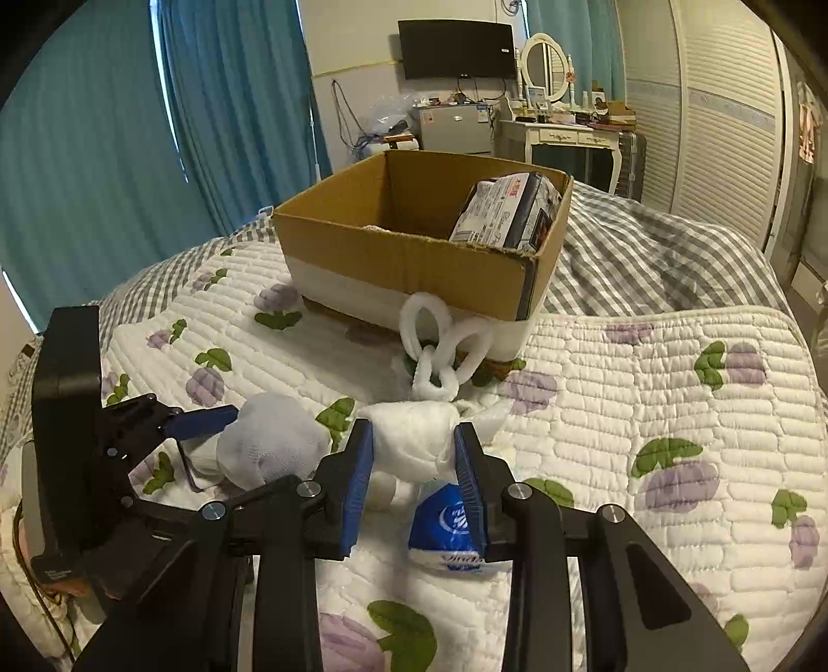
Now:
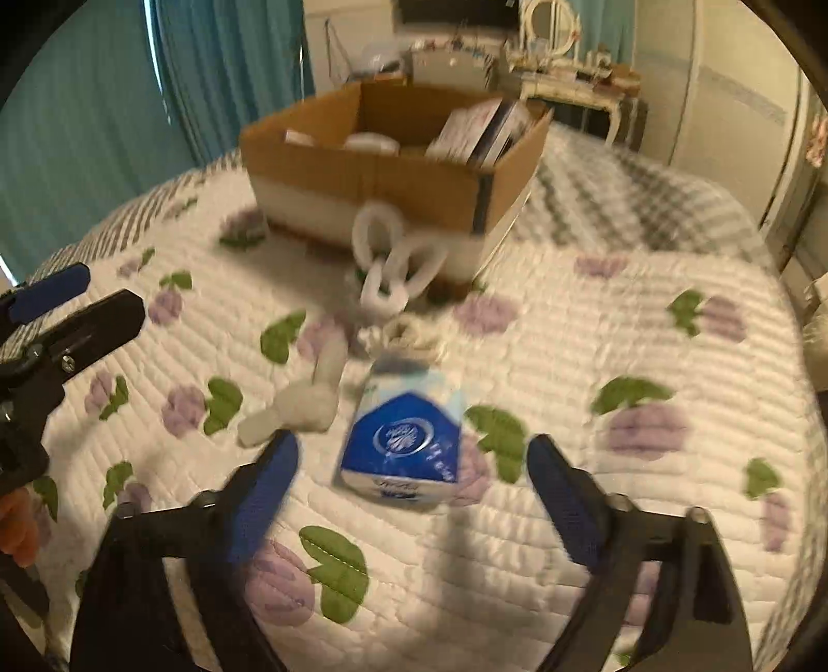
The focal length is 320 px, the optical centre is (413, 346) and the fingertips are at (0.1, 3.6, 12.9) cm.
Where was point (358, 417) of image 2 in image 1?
[421, 500]
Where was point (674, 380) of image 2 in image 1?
[703, 434]
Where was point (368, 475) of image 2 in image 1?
[437, 552]
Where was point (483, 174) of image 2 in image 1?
[527, 262]
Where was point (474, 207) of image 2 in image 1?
[519, 295]
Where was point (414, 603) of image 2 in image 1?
[479, 660]
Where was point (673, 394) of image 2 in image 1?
[704, 448]
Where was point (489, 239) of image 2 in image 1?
[530, 320]
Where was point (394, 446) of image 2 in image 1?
[460, 524]
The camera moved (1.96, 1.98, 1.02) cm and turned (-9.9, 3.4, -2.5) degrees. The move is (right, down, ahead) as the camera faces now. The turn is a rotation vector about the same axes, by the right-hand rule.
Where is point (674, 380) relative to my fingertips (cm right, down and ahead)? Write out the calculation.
In image 1: (703, 434)
Lens distortion: too large to triangulate
Estimated depth ≈ 15.8 cm
Right of the camera ≈ 17.2 cm
Down from the camera ≈ 2.2 cm
From the fingertips = (right, down, depth) - fingertips = (17.2, 2.2, 15.8) - (0.1, 3.6, 12.9) = (17.1, -1.4, 2.9) cm
Between the fingers? no
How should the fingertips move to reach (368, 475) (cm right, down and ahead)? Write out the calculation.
In image 1: (437, 552)
Lens distortion: too large to triangulate
Estimated depth ≈ 12.9 cm
Right of the camera ≈ -1.9 cm
Down from the camera ≈ 5.6 cm
From the fingertips = (right, down, depth) - fingertips = (-1.9, 5.6, 12.9) - (0.1, 3.6, 12.9) = (-2.0, 2.0, 0.0) cm
Between the fingers? no
